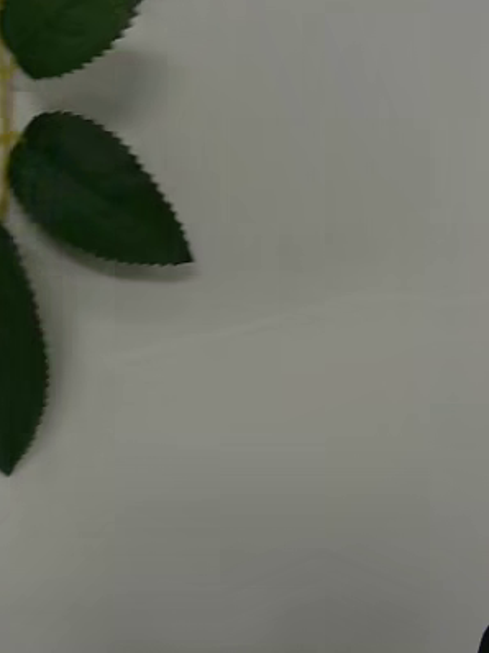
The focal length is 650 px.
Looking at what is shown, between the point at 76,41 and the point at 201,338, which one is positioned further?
the point at 201,338

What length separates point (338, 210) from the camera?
21.1cm

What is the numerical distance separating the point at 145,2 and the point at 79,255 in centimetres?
7.9

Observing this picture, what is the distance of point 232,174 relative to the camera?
0.664 feet

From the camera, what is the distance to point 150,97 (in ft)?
0.638

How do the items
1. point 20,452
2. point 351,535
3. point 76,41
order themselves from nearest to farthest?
point 76,41 → point 20,452 → point 351,535

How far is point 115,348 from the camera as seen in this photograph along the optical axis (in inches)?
7.87

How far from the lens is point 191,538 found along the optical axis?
212mm

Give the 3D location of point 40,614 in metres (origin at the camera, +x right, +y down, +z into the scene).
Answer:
(-0.066, 0.094, 0.203)

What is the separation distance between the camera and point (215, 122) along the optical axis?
0.655ft

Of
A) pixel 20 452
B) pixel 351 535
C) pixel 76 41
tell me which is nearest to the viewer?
pixel 76 41

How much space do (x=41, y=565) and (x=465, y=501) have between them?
0.481ft

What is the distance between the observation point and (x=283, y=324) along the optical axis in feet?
0.693

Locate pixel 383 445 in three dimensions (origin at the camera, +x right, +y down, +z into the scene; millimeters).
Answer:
(47, 41, 223)

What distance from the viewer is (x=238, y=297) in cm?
20.7

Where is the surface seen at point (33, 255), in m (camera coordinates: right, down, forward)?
(-0.064, -0.022, 0.191)

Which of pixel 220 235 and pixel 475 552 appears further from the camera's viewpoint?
pixel 475 552

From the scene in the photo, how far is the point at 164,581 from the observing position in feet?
0.694

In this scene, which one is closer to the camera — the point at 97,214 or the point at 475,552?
the point at 97,214

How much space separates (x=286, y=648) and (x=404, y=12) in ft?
0.709

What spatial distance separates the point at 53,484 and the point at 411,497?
12.2cm

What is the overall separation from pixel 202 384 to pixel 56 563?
0.075m

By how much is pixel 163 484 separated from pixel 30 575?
0.169 feet
